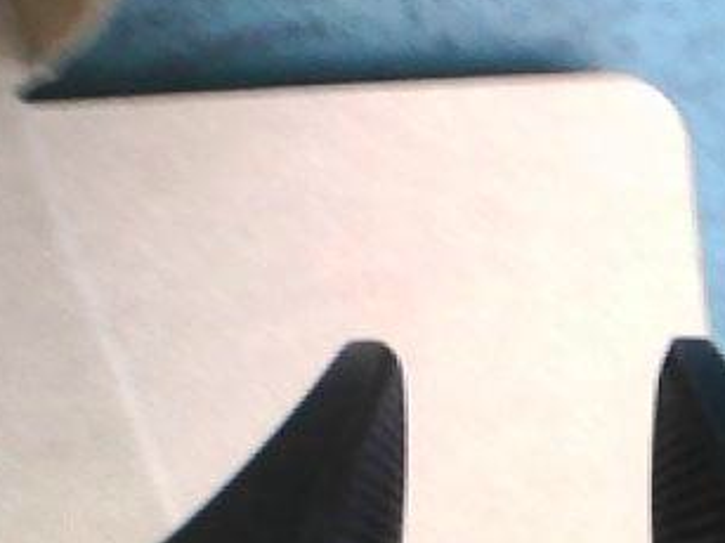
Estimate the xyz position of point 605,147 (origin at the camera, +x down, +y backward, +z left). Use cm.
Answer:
(-2.2, -20.8, -4.4)

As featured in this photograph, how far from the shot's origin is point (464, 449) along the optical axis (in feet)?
0.729

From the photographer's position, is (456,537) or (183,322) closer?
(183,322)

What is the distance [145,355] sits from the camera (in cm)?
19.6

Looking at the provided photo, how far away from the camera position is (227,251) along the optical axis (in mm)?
194

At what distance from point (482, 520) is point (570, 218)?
6.1 cm

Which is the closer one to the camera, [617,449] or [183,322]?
[183,322]

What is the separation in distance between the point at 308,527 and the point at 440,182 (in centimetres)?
11.9

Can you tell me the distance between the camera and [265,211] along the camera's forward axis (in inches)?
7.60

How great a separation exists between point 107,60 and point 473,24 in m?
0.059

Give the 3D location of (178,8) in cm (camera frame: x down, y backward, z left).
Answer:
(-4.0, -17.7, 2.8)

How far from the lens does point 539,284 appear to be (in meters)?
0.214

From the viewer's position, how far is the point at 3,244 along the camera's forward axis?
18.3 centimetres

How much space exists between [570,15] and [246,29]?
0.056 meters

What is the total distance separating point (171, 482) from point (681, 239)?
0.101m

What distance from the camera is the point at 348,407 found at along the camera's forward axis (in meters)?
0.105

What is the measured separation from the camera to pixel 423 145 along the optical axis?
197mm

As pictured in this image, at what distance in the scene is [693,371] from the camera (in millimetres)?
108

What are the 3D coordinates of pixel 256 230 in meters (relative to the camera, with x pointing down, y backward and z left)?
(-0.007, -0.194, 0.017)

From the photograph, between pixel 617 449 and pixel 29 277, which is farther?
pixel 617 449

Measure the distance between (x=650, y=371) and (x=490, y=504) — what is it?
0.040 meters
